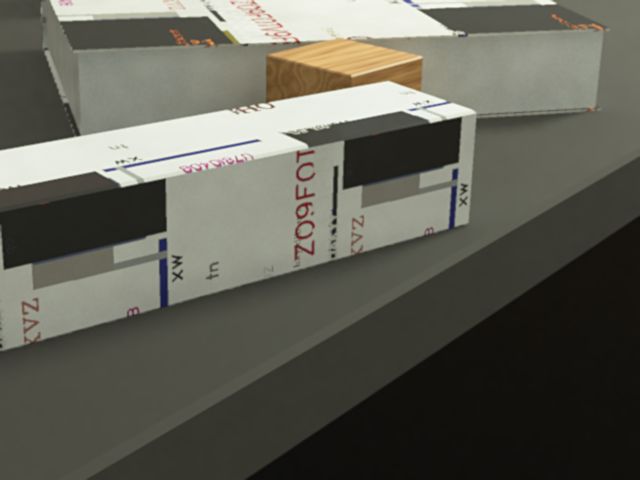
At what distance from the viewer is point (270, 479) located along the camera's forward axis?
1.49 meters

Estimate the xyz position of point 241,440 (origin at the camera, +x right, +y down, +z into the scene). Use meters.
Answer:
(-0.019, 0.049, 0.314)

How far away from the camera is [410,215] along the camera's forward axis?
15.37 inches

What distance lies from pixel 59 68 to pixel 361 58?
0.17 metres

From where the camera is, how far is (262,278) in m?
0.36

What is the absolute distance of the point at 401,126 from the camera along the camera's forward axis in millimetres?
377

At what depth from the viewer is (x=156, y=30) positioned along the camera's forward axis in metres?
0.50

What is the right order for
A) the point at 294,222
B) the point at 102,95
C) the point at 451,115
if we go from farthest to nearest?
the point at 102,95 → the point at 451,115 → the point at 294,222

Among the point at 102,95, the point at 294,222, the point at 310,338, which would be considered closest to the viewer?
the point at 310,338

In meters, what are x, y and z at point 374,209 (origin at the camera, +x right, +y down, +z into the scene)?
(0.016, -0.009, 0.380)

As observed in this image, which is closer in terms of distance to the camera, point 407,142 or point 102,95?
point 407,142

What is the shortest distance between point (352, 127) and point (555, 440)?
0.92 metres

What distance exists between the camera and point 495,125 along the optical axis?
51.1cm

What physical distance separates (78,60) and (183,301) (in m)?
0.15

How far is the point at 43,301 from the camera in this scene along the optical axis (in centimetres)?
32.1

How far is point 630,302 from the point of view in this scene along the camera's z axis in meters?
1.14

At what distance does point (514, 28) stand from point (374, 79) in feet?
0.35

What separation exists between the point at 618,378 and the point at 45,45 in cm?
72.8

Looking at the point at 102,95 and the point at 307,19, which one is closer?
the point at 102,95

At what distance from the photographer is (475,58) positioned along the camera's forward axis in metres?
0.51

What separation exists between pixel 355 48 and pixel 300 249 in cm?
11.8

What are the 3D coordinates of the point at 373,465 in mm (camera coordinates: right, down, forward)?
(58, 243, 1386)

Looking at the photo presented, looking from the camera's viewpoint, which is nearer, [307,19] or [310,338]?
[310,338]
